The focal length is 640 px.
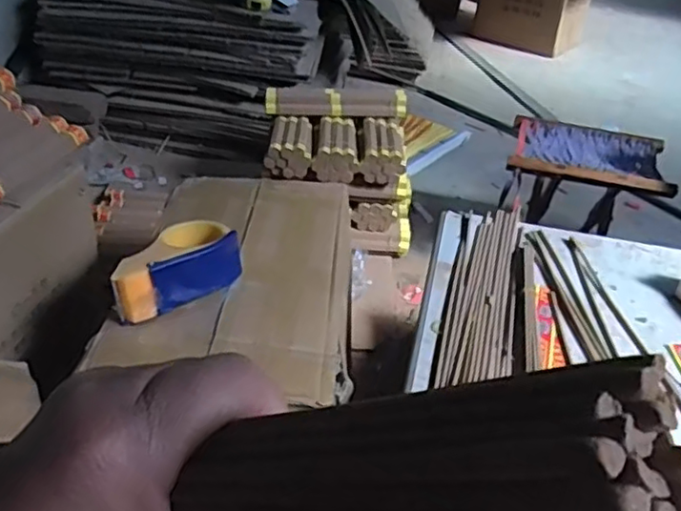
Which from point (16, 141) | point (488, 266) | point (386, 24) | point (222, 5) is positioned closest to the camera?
point (488, 266)

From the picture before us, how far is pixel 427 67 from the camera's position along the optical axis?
2430 mm

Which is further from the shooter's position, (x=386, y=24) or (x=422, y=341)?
(x=386, y=24)

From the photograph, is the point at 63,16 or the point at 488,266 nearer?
the point at 488,266

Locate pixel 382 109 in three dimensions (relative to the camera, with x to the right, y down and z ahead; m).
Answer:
(0.095, -0.329, 1.435)

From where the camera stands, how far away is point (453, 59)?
2551mm

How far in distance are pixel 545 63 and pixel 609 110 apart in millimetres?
437

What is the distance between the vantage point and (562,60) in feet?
8.554

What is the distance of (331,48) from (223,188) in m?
1.304

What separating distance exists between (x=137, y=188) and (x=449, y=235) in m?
1.044

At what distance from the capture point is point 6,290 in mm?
790

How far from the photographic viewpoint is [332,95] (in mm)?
1398

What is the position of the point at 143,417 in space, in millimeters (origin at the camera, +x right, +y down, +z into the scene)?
(-48, 39, 156)

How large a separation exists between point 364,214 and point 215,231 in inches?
26.79

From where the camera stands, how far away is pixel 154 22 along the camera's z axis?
5.163 feet

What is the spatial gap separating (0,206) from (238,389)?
2.345 ft

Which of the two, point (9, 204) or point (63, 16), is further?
point (63, 16)

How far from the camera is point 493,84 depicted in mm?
2357

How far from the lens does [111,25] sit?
1.617 m

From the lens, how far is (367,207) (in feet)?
4.564

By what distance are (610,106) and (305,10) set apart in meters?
1.256

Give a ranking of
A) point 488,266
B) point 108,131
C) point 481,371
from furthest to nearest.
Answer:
point 108,131
point 488,266
point 481,371

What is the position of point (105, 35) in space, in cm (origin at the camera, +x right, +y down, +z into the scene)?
(-60.1, -56.2, 163.3)
